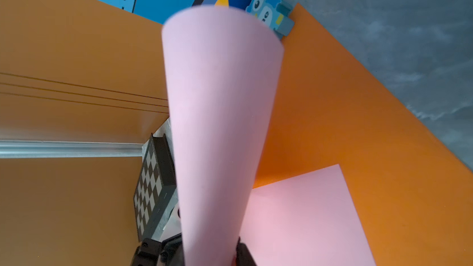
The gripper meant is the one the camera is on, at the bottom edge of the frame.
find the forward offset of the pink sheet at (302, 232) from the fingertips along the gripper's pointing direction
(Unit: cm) 7.4
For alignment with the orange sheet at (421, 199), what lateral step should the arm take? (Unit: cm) right 13.6
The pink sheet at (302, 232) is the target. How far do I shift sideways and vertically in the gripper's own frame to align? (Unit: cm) right 9.0; down 7.2
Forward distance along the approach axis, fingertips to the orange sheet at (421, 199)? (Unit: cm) 3.6
